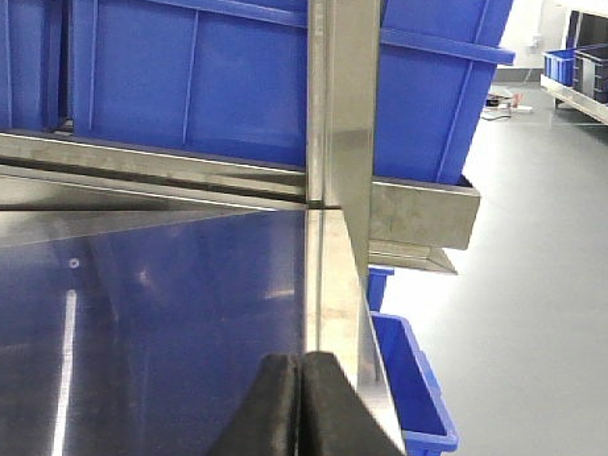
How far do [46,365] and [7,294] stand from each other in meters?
0.108

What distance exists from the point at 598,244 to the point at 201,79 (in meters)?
2.133

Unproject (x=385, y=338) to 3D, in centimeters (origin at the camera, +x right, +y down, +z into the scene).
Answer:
(15.4, 20.9, 123.1)

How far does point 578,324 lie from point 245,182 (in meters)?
1.547

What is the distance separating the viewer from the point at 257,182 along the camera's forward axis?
699mm

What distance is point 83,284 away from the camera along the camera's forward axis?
49.0 cm

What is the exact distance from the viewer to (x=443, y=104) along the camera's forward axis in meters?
0.728

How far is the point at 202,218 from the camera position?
633mm

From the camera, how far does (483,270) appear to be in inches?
88.25

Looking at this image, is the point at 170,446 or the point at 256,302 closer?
the point at 170,446

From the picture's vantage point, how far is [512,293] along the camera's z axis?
2099 millimetres

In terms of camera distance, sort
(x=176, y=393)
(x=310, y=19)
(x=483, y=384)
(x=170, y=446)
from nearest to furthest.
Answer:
1. (x=170, y=446)
2. (x=176, y=393)
3. (x=310, y=19)
4. (x=483, y=384)

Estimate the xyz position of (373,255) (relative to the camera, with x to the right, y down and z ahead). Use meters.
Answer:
(0.082, 0.032, 0.766)

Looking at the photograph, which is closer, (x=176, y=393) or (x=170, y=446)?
(x=170, y=446)

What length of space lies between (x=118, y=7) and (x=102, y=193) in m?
0.190

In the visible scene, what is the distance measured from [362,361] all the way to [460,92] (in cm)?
41.9

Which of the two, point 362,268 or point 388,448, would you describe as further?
point 362,268

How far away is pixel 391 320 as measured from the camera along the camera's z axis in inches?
48.43

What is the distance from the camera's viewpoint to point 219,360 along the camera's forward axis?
1.303 feet

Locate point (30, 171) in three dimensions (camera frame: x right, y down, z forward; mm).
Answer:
(-278, -57, 668)

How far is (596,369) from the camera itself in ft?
5.671

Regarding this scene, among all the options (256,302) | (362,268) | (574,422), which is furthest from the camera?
(574,422)

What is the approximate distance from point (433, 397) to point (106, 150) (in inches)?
25.39
